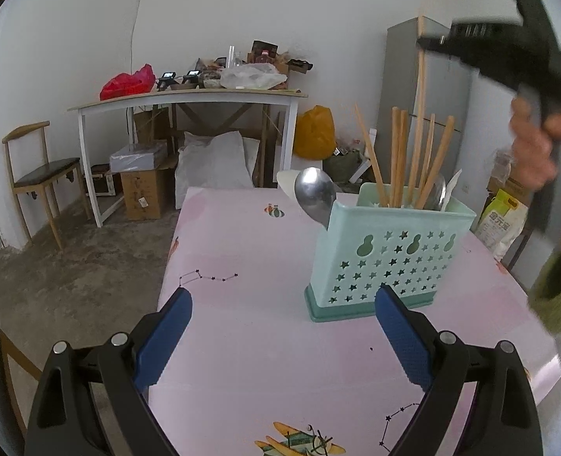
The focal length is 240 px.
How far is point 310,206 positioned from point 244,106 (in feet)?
5.62

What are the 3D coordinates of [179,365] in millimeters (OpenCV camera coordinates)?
(-96, 130, 186)

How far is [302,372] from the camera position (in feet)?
0.64

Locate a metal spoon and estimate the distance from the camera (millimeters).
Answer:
(316, 201), 203 millimeters

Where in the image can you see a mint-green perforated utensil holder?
(385, 258)

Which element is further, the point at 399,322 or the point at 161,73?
the point at 161,73

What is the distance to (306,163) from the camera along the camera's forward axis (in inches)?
68.18

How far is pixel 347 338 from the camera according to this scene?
0.759ft

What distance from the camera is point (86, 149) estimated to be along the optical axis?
0.91 meters

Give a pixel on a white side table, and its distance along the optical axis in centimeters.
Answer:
(188,97), 82.1 centimeters

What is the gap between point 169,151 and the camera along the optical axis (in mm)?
1376

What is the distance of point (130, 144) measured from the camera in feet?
4.11

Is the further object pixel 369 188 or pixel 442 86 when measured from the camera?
pixel 442 86

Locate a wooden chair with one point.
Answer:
[37, 172]

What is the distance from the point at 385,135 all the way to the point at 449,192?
6.399 ft

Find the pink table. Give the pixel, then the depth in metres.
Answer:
(263, 351), 0.212 metres

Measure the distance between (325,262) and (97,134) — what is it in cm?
217.6

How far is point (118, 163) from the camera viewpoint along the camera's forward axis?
3.429ft

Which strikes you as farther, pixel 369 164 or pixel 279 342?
pixel 369 164

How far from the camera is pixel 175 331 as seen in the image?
0.292 feet

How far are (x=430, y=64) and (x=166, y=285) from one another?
2043 mm

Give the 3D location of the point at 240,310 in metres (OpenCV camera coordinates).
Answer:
(-0.045, 0.092, 0.255)
